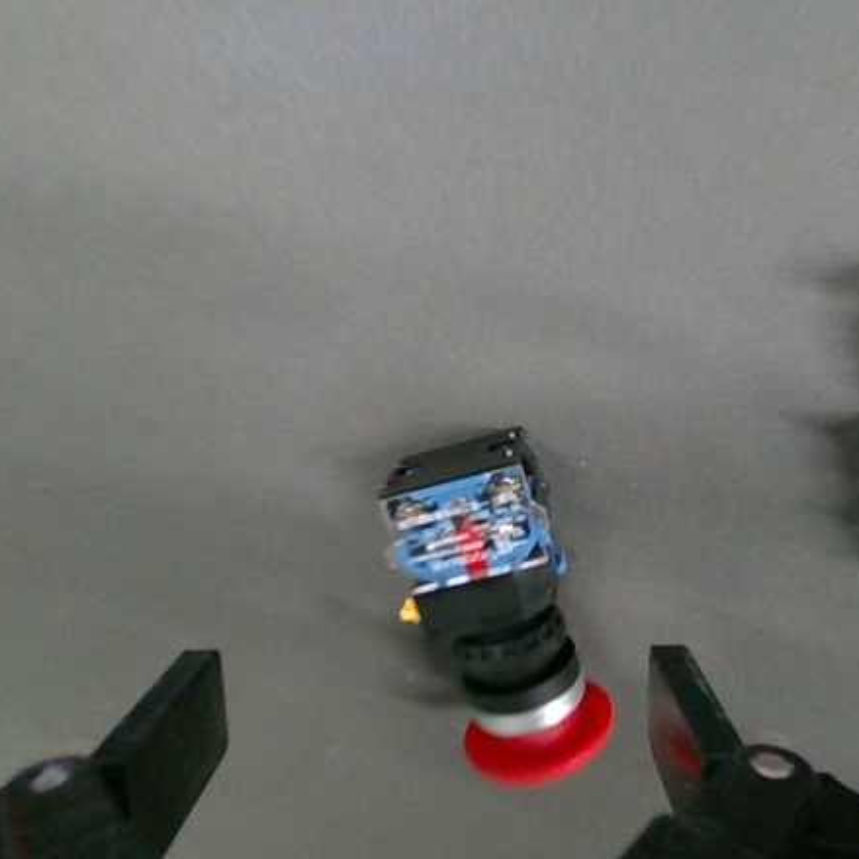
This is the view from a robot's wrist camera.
- You're looking through the wrist camera. How would you move to aim straight at the red-capped button at (486, 591) in cm? Return JSON. Count left and up as positive.
- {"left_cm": -1.0, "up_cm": 2.3}
- Determine the axial distance between the fingertips and the red-capped button at (486, 591). In cm, please. Return JSON.
- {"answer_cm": 0.5}
